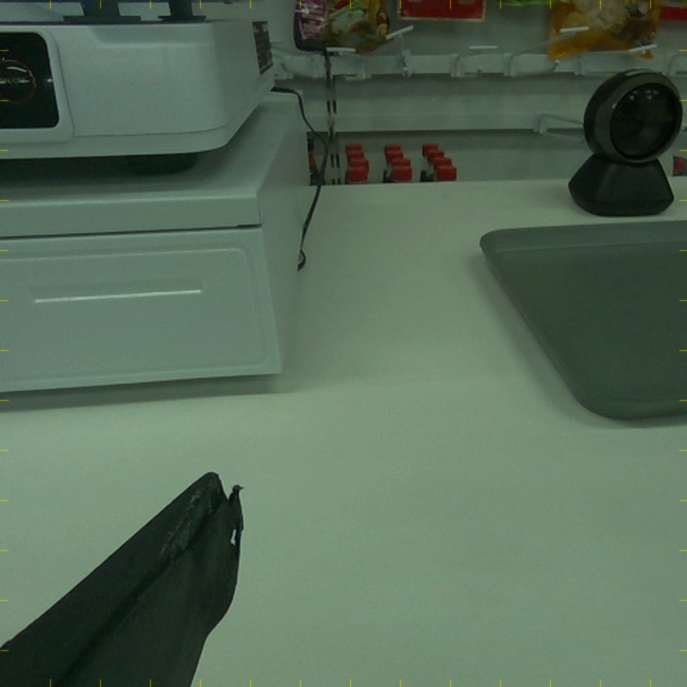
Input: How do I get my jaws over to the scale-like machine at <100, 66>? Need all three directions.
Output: Left 135 mm, up 51 mm, forward 193 mm.
